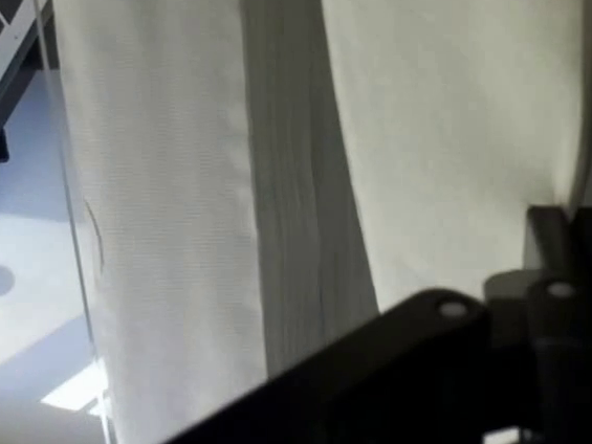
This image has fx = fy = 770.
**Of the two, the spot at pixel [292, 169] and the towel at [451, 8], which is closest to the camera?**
The towel at [451, 8], I think.

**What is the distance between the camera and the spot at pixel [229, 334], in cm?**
It's roughly 29 cm from the lens.

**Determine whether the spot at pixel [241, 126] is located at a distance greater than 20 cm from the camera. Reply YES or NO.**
YES

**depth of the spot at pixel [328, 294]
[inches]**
Looks like 12 in.

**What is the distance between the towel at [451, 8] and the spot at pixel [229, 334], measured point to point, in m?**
It comes to 0.17 m.

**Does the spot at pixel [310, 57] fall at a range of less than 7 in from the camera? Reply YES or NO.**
NO

